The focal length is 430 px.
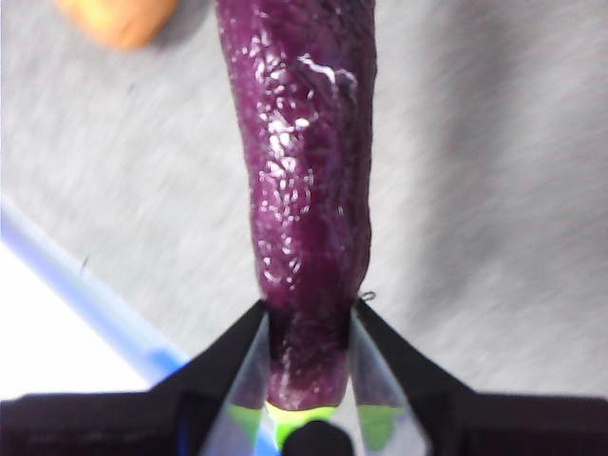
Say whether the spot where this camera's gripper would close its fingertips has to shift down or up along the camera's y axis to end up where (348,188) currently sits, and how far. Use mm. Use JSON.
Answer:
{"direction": "up", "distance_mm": 39}

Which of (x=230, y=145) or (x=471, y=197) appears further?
(x=230, y=145)

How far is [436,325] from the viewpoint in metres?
0.209

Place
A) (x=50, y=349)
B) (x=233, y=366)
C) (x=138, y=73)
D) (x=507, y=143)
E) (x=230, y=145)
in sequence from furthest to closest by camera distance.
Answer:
(x=50, y=349) → (x=138, y=73) → (x=230, y=145) → (x=507, y=143) → (x=233, y=366)

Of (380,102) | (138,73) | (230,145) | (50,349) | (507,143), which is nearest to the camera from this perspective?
(507,143)

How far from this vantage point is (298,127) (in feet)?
0.319

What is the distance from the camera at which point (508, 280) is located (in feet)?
0.651

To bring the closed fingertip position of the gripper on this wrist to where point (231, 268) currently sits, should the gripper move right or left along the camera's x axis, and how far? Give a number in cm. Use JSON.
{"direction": "left", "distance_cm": 4.8}

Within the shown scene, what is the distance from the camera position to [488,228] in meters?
0.201

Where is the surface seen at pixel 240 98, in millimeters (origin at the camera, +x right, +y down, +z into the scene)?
(-17, -30, 101)

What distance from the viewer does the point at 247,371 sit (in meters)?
0.097

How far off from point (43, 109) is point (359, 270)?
0.937 ft

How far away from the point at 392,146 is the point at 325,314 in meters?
0.126

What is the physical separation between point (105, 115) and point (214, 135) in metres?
0.083

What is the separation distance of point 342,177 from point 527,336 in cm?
14.4

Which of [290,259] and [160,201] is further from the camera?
[160,201]

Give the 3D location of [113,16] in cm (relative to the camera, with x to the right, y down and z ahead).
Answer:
(-10.3, -10.9, 22.3)

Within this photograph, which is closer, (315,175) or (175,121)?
(315,175)

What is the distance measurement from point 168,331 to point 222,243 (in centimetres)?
6.6

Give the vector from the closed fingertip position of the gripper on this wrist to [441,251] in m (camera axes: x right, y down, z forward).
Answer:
(0.062, -0.018, 0.085)

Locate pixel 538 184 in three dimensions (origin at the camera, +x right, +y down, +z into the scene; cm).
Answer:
(10.2, -1.9, 19.4)

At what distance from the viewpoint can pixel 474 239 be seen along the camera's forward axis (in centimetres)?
20.3

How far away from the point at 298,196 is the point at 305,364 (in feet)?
0.159

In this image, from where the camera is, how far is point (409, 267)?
214 mm

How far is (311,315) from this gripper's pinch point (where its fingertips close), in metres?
0.011

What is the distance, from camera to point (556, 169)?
0.630ft

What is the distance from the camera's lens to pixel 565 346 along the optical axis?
191mm
